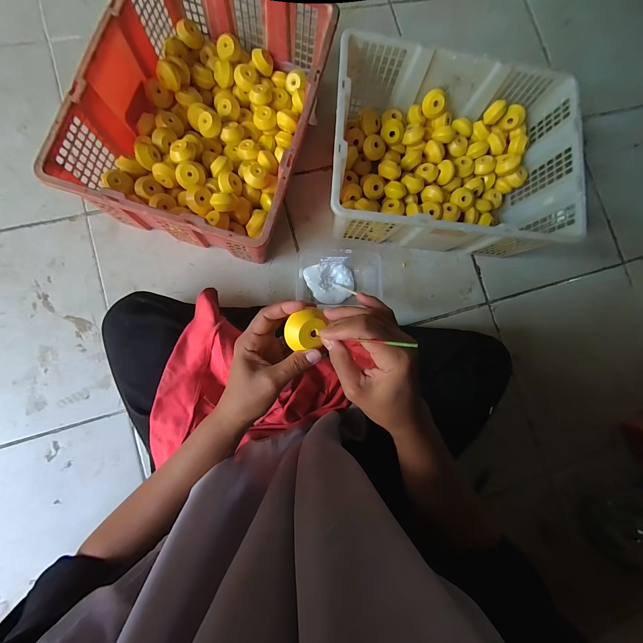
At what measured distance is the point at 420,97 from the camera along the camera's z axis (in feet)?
1.96

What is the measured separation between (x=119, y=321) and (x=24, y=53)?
0.67 metres

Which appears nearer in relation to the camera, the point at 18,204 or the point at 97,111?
the point at 97,111

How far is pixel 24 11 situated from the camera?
0.61 metres

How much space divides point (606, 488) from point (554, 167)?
0.69 metres

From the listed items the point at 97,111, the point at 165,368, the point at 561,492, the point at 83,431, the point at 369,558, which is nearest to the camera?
the point at 369,558

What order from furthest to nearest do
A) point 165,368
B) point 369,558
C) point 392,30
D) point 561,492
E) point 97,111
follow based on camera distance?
point 392,30 → point 561,492 → point 97,111 → point 165,368 → point 369,558

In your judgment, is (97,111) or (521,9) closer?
(97,111)

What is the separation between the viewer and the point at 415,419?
0.26m

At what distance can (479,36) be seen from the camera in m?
0.77

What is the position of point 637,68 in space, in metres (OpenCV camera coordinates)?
(0.844, -0.675, 0.752)

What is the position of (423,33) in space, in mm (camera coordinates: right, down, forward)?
(277, -784, 764)

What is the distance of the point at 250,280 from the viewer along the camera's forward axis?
1.953 ft

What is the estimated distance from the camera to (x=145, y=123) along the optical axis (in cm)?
55.4

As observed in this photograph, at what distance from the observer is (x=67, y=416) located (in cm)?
52.2

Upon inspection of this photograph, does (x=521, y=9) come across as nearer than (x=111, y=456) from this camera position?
No

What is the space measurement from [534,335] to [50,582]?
35.63 inches

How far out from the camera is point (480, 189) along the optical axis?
0.64 metres

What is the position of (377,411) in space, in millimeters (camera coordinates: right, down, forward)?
(49, 79, 247)

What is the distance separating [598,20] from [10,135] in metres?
1.51

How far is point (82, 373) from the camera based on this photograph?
53.6 cm

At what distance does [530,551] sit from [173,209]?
99.1 cm

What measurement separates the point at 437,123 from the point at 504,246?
30.6 cm
